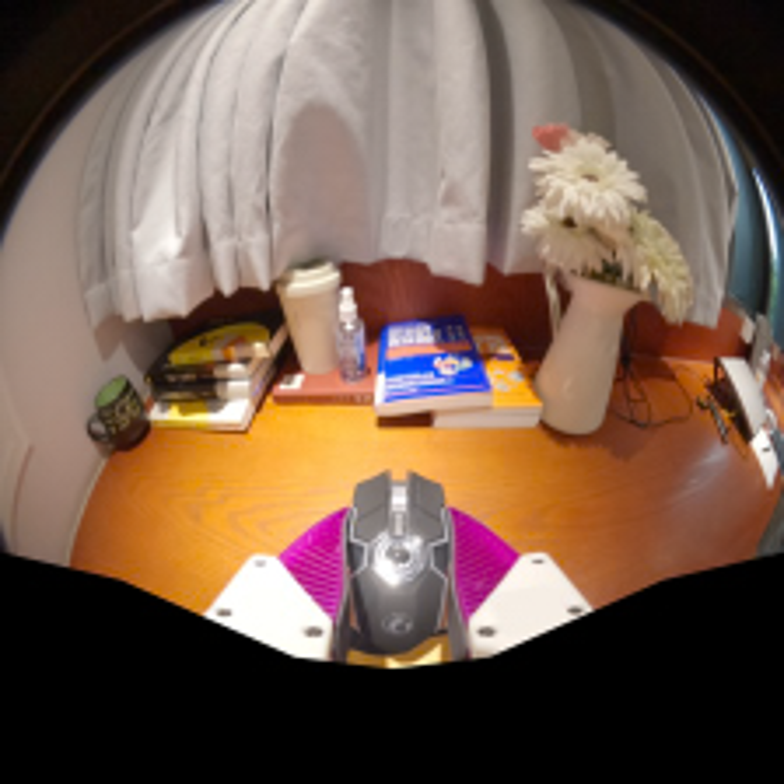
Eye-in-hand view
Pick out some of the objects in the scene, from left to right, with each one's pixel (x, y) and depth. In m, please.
- yellow black book: [162, 372]; 0.412 m
- yellow black book: [243, 341]; 0.421 m
- red book: [292, 386]; 0.444 m
- beige coffee cup: [309, 292]; 0.371 m
- clear spray bottle: [351, 348]; 0.408 m
- blue book: [425, 365]; 0.421 m
- orange book: [516, 404]; 0.380 m
- white flower: [561, 243]; 0.242 m
- white vase: [575, 376]; 0.343 m
- white flower: [586, 180]; 0.177 m

